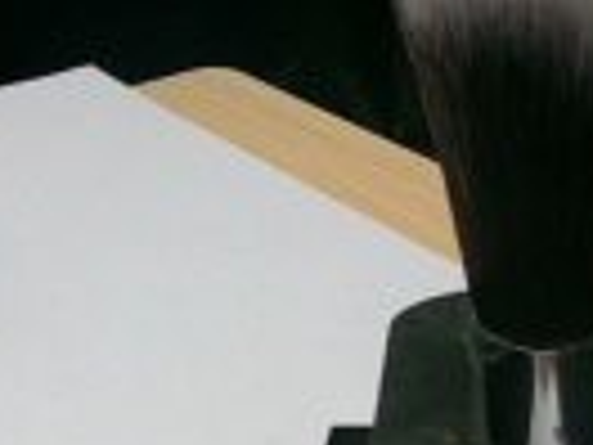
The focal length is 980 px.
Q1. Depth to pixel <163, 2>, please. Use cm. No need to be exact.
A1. It's about 154 centimeters away.

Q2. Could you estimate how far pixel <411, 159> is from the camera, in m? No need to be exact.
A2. It's 0.61 meters away.

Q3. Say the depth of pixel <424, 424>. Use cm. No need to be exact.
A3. Looks like 7 centimeters.

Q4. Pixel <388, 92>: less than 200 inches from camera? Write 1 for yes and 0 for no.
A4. 1

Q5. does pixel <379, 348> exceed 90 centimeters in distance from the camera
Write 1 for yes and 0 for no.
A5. 0

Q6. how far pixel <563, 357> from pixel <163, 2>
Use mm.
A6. About 1516 millimeters, straight-line.

